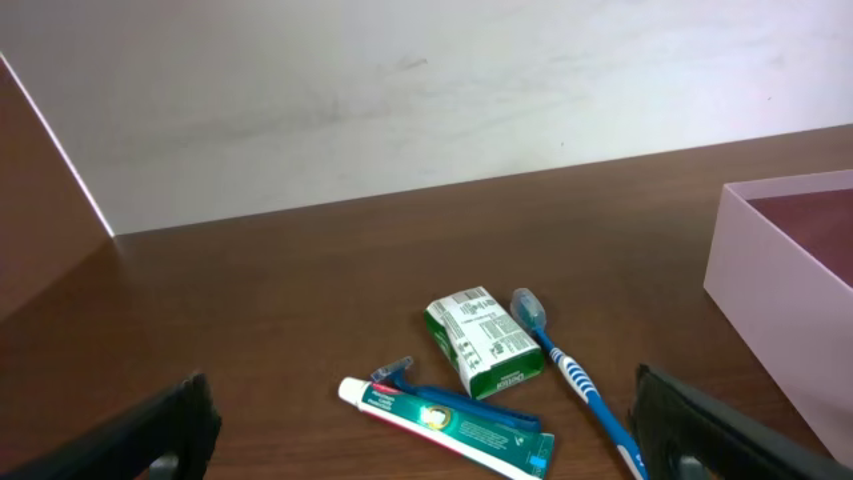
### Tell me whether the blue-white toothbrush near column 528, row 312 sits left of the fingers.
No.

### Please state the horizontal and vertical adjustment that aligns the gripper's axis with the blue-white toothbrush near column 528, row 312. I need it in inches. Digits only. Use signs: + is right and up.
3.1, -4.9

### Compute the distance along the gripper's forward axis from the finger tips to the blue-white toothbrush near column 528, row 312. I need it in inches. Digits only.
8.1

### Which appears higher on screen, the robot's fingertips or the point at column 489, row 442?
The robot's fingertips.

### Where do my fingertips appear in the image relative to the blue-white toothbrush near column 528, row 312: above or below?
Below.

